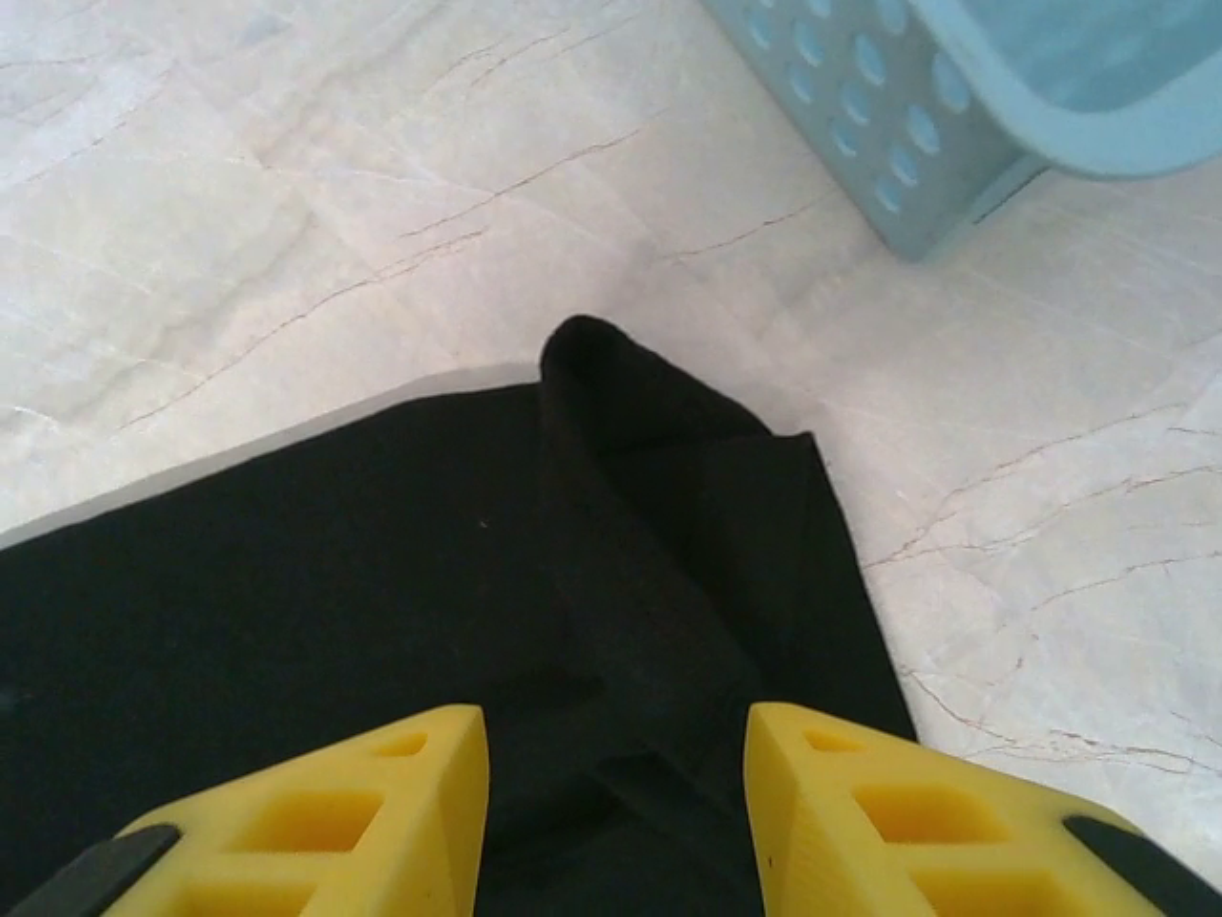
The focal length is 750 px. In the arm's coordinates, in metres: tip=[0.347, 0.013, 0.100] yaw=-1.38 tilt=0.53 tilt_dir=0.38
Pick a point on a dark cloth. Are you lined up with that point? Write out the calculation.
Dark cloth: at (592, 553)
Going straight down, the gripper lands at: (647, 650)
Gap right in the picture ≈ -0.012 m
Gap up in the picture ≈ 0.020 m
Picture right, in the arm's axes = (cos(yaw), sin(yaw)) = (cos(-1.38), sin(-1.38)) = (0.190, -0.982)
Picture up, in the arm's axes = (-sin(yaw), cos(yaw)) = (0.982, 0.190)
Move = gap right × picture right + gap up × picture up = -0.012 × (0.190, -0.982) + 0.020 × (0.982, 0.190) = (0.017, 0.016) m
New position = tip + move = (0.347, 0.013) + (0.017, 0.016) = (0.364, 0.029) m
Distance to move = √(0.017² + 0.016²) = 0.023 m
Lined up (within 0.02 m)? 0.023 ≥ 0.02, so no
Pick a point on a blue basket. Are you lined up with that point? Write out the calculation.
Blue basket: at (936, 104)
Going straight down, the gripper lands at: (647, 650)
Gap right in the picture ≈ 0.048 m
Gap up in the picture ≈ 0.090 m
Picture right, in the arm's axes = (cos(yaw), sin(yaw)) = (cos(-1.38), sin(-1.38)) = (0.190, -0.982)
Picture up, in the arm's axes = (-sin(yaw), cos(yaw)) = (0.982, 0.190)
Move = gap right × picture right + gap up × picture up = 0.048 × (0.190, -0.982) + 0.090 × (0.982, 0.190) = (0.098, -0.030) m
New position = tip + move = (0.347, 0.013) + (0.098, -0.030) = (0.445, -0.017) m
Distance to move = √(0.098² + (-0.030)²) = 0.102 m
Lined up (within 0.02 m)? 0.102 ≥ 0.02, so no
